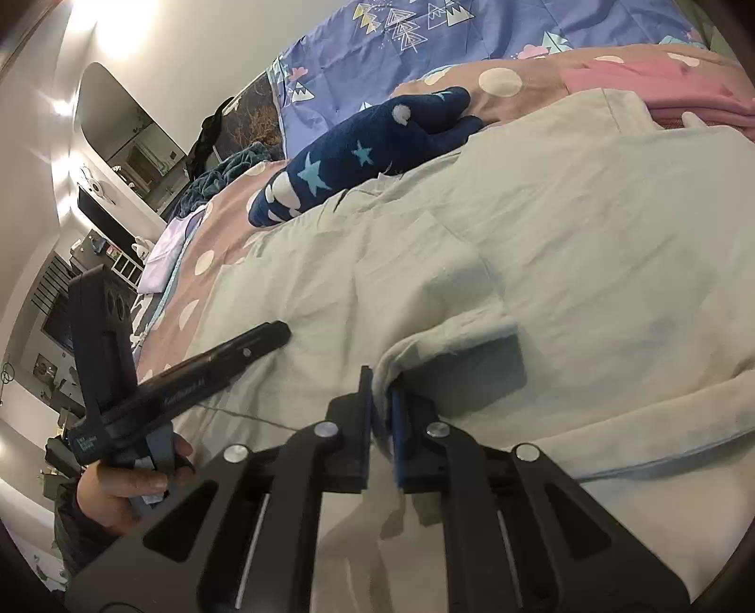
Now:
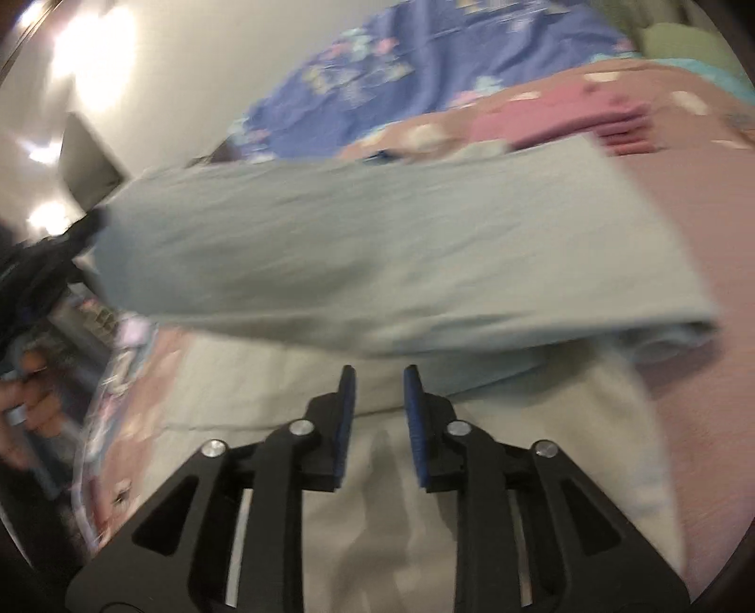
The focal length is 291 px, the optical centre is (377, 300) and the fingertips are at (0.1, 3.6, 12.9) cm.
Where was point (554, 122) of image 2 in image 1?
[663, 94]
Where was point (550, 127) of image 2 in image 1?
[661, 98]
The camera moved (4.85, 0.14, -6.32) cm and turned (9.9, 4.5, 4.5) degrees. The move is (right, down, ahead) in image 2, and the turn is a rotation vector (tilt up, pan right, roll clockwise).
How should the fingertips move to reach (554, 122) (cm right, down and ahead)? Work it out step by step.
In image 1: (663, 94)
Lens distortion: too large to triangulate
Depth by eye ~ 18.0 cm
Right of the camera ~ 15.2 cm
Down from the camera ~ -15.3 cm
Offset = (right, down, depth) - fingertips = (15.2, -15.3, 18.0) - (0.1, 3.6, 12.9) = (15.1, -18.9, 5.1) cm
Is that point where the fingertips would close? no
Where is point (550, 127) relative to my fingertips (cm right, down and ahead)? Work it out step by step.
In image 1: (661, 98)
Lens distortion: too large to triangulate
Depth by eye ~ 17.8 cm
Right of the camera ~ 14.4 cm
Down from the camera ~ -14.4 cm
Offset = (right, down, depth) - fingertips = (14.4, -14.4, 17.8) - (0.1, 3.6, 12.9) = (14.3, -18.0, 4.9) cm
Is that point where the fingertips would close? no
